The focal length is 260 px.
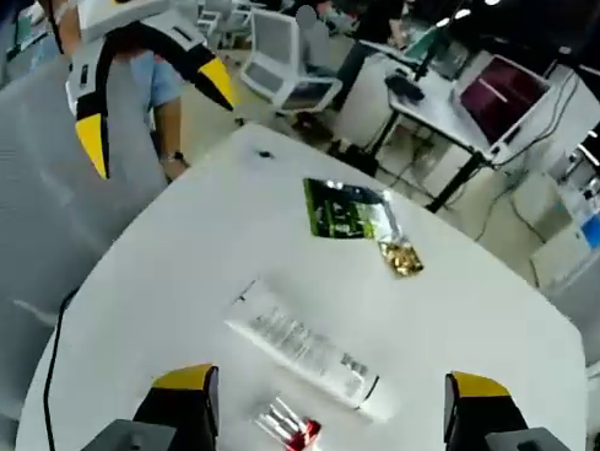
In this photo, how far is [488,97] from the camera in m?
0.47

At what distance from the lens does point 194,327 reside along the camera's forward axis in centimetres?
21.5

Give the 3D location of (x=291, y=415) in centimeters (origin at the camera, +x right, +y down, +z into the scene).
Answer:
(-1.2, 16.2, 18.0)

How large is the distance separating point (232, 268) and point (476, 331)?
0.36 meters

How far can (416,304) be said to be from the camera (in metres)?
0.30

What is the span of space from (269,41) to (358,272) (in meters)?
1.37

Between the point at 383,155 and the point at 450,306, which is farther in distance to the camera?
the point at 383,155

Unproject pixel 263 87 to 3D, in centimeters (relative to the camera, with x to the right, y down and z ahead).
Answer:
(-22.3, -78.2, 132.0)

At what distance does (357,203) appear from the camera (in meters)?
0.39

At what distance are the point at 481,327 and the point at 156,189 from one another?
1.696 ft

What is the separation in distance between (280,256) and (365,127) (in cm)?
162.8

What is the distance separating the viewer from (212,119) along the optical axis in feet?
5.66

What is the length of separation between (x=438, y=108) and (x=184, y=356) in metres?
0.67

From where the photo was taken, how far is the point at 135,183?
0.899 ft

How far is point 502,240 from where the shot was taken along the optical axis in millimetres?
1993

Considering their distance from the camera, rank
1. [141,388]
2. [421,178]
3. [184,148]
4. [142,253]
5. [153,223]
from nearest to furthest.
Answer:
[141,388]
[142,253]
[153,223]
[184,148]
[421,178]

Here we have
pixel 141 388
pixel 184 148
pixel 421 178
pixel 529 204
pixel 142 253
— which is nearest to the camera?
pixel 141 388

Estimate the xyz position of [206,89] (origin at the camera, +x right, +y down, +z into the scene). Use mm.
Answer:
(-75, -109, 176)

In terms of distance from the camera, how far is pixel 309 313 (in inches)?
10.13

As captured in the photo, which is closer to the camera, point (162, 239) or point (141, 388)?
point (141, 388)

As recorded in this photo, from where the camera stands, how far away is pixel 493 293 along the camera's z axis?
0.37 metres

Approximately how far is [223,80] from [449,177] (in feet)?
6.35

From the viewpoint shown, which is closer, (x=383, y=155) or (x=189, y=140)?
(x=189, y=140)
